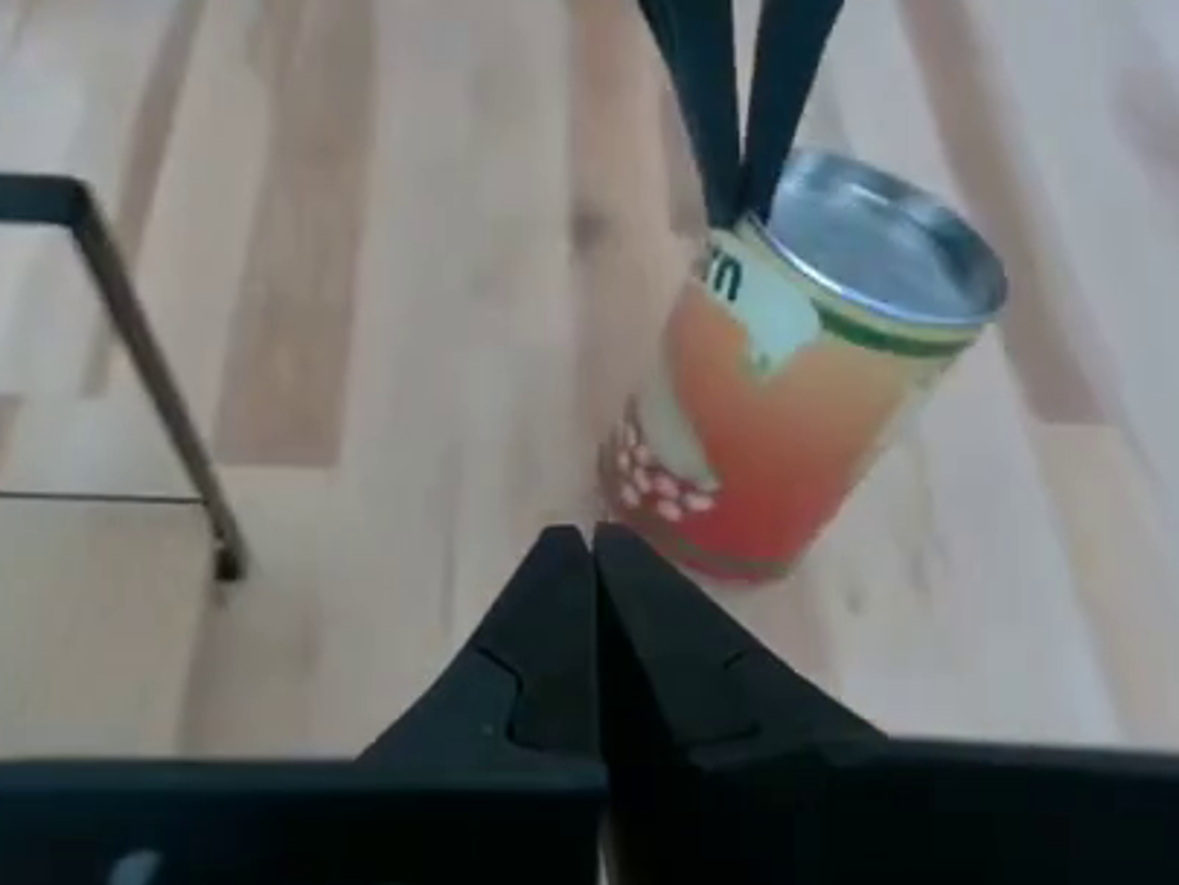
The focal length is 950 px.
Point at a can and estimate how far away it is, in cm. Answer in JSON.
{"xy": [839, 298], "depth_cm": 20.1}
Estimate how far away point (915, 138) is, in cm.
43.5
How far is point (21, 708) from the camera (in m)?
0.247
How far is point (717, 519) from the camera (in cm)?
27.7
